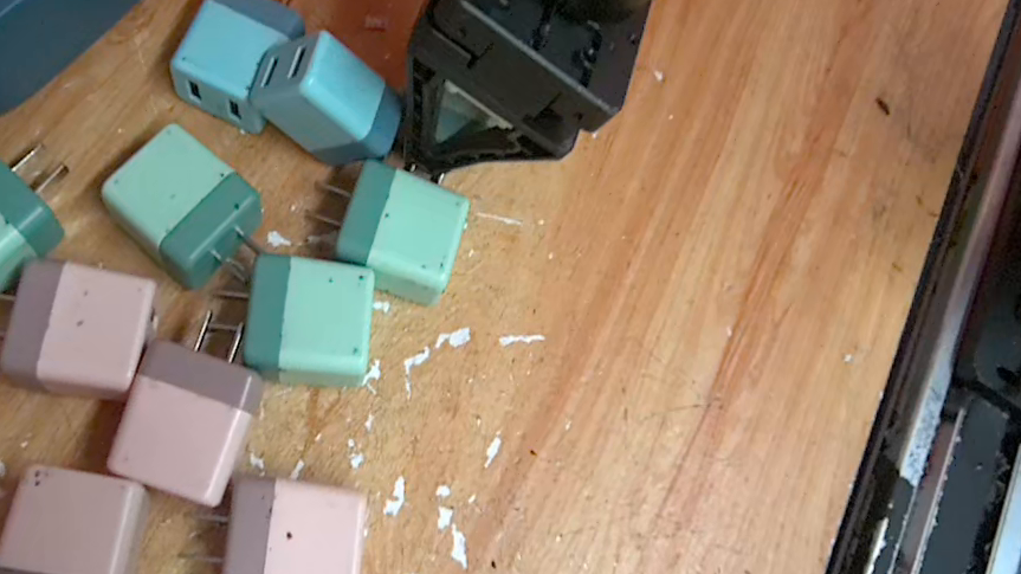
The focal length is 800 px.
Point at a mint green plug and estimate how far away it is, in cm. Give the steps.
Position in the image: (303, 314)
Edge pixels: (302, 384), (317, 261)
Size in the image = sqrt((317 - 302)**2 + (384 - 261)**2) = 124 px
Real size ~ 4.3 cm
Depth = focal length * real size / size in the image = 800 * 4.3 / 124 = 27.7 cm
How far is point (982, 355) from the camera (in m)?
0.354
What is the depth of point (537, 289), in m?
0.335
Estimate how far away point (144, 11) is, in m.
0.346
